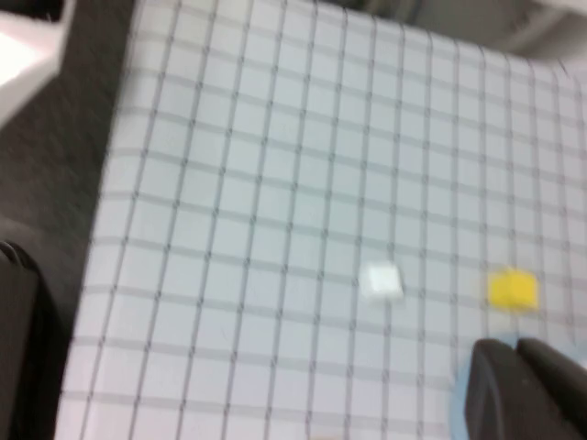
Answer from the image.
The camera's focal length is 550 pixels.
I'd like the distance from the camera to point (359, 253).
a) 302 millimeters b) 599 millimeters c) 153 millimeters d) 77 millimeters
b) 599 millimeters
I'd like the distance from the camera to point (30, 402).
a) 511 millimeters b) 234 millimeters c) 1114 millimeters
c) 1114 millimeters
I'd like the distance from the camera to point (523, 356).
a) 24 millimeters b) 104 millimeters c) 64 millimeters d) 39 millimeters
b) 104 millimeters
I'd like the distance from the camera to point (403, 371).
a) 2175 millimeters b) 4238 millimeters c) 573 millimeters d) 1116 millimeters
c) 573 millimeters
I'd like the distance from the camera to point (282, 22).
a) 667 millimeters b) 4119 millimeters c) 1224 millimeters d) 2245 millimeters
a) 667 millimeters
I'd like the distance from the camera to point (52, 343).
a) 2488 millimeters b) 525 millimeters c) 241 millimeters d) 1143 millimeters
d) 1143 millimeters
